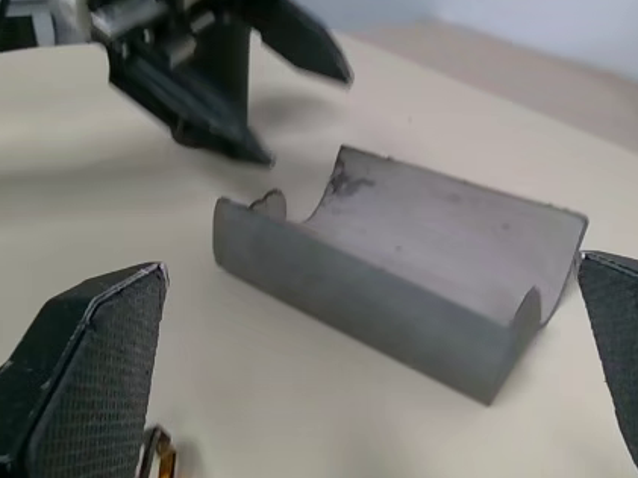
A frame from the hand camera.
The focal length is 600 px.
camera-nearest of the spot at pixel (443, 193) and the spot at pixel (620, 360) = The spot at pixel (620, 360)
real distance the spot at pixel (282, 317) to the spot at pixel (593, 298) = 200mm
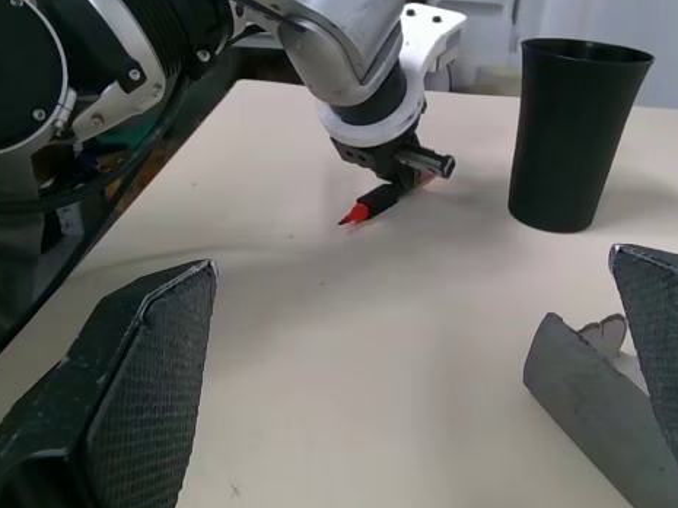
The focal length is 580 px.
camera-nearest of the spot at pixel (166, 460) and the spot at pixel (293, 54) = The spot at pixel (166, 460)
real distance the spot at pixel (207, 162) to the spot at pixel (166, 460) = 421mm
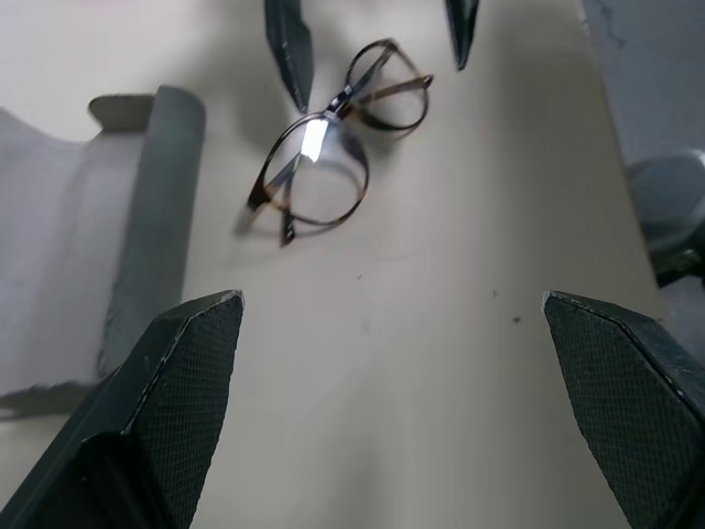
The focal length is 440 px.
camera-nearest of the spot at pixel (201, 214) and the spot at pixel (202, 360) = The spot at pixel (202, 360)
real distance the spot at pixel (382, 262) to the spot at pixel (202, 360) = 128mm
